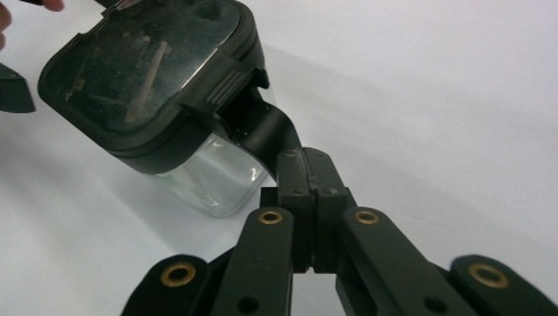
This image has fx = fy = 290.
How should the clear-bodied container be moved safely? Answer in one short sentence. Keep it level and set it down gently so the clear body doesn't crack.
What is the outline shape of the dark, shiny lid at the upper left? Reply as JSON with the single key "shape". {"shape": "rounded rectangle"}
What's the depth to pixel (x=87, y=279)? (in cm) Roughly 15.9 centimetres from the viewpoint.
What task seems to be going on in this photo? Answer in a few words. Gripping a container by its handle
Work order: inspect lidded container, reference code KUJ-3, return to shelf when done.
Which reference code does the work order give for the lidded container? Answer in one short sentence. The reference code is KUJ-3.
